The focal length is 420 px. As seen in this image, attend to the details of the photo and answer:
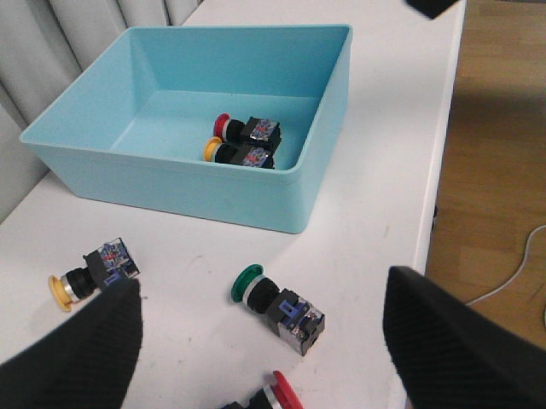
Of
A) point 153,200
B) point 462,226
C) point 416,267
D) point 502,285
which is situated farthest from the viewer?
point 462,226

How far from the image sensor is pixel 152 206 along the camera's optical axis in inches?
18.23

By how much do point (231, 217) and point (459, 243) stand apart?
94.9cm

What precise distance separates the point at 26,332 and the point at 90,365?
0.39 metres

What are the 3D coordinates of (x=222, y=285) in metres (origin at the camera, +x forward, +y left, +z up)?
(0.393, 0.048, -0.094)

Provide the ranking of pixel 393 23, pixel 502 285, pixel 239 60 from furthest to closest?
pixel 502 285 → pixel 393 23 → pixel 239 60

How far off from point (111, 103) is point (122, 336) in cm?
51.0

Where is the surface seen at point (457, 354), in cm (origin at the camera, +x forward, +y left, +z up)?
(7.7, -3.4, -3.1)

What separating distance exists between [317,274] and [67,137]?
328mm

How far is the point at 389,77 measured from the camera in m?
0.56

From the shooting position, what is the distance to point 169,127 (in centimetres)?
57.2

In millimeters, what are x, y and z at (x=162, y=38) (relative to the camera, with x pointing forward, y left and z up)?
(570, 150, 199)

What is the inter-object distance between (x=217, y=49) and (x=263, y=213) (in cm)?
26.8

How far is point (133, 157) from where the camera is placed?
38.7cm

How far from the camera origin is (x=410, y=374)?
3.70 inches

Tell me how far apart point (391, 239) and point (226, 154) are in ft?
0.66

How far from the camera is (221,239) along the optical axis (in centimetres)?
42.9

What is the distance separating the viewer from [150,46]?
23.03 inches

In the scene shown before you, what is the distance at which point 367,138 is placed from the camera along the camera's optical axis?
490 mm

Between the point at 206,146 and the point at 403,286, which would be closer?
the point at 403,286

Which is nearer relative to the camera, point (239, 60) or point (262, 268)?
point (262, 268)

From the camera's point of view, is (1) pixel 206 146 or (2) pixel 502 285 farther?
(2) pixel 502 285

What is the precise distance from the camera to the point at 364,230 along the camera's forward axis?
40.5 centimetres
